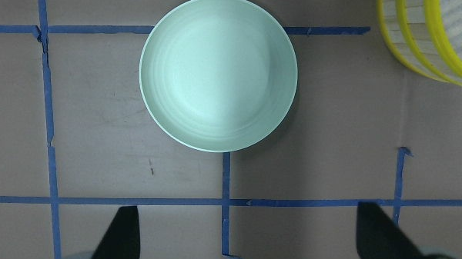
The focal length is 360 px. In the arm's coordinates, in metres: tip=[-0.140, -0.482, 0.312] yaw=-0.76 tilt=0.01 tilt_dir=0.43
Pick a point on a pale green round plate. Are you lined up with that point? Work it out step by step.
Pale green round plate: pixel (218, 73)
Spot straight below the gripper: (228, 104)
Error right in the picture: about -0.012 m
Error up in the picture: about 0.042 m
Picture right, in the arm's axes = (cos(yaw), sin(yaw)) = (cos(-0.76), sin(-0.76)) = (0.725, -0.689)
Picture up, in the arm's axes = (-sin(yaw), cos(yaw)) = (0.689, 0.725)
Move = error right * picture right + error up * picture up = -0.012 * (0.725, -0.689) + 0.042 * (0.689, 0.725) = (0.020, 0.039) m
Target = tip + move = (-0.140, -0.482) + (0.020, 0.039) = (-0.120, -0.443) m
Length of the move = sqrt(0.020^2 + 0.039^2) = 0.044 m
Lined up (within 0.02 m)? 0.044 >= 0.02, so no
